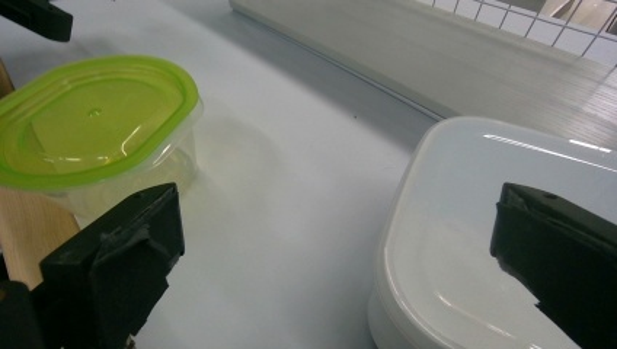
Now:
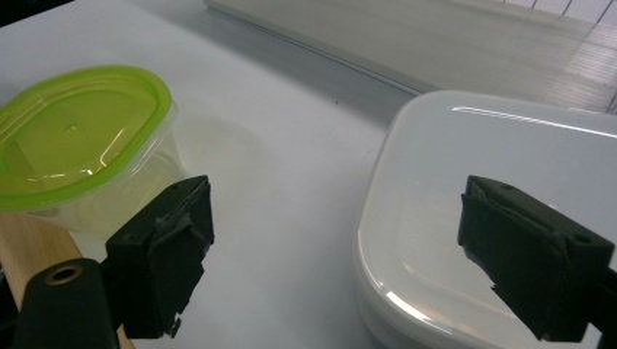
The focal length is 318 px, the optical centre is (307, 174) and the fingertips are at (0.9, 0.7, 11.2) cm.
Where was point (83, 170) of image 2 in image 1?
[100, 157]
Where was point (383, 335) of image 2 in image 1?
out of view
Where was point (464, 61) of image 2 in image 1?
[486, 91]
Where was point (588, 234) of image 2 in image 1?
out of view
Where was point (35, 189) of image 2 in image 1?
[50, 171]
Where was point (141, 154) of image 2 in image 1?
[163, 148]
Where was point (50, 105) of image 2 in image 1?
[75, 88]
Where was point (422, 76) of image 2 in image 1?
[444, 100]
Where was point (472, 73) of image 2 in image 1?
[493, 103]
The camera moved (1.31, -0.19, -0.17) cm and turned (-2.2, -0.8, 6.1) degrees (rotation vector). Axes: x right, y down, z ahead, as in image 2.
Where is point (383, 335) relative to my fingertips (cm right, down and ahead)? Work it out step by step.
In image 1: out of view, so can't triangulate
Estimated depth ≈ 14.2 cm
Right of the camera = (x - centre x) * depth / focal length = (383 - 307) * 14.2 / 318 = 3.4 cm
Down from the camera = (y - centre y) * depth / focal length = (335 - 174) * 14.2 / 318 = 7.2 cm
Offset = (right, down, depth) - fingertips = (3.4, 7.2, 14.2) - (0.9, 0.7, 11.2) = (2.5, 6.5, 3.0) cm
Between the fingers? no
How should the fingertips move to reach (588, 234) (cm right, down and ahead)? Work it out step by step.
In image 1: out of view, so can't triangulate
Estimated depth ≈ 6.4 cm
Right of the camera = (x - centre x) * depth / focal length = (588 - 307) * 6.4 / 318 = 5.7 cm
Down from the camera = (y - centre y) * depth / focal length = (234 - 174) * 6.4 / 318 = 1.2 cm
Offset = (right, down, depth) - fingertips = (5.7, 1.2, 6.4) - (0.9, 0.7, 11.2) = (4.8, 0.5, -4.8) cm
Between the fingers? maybe
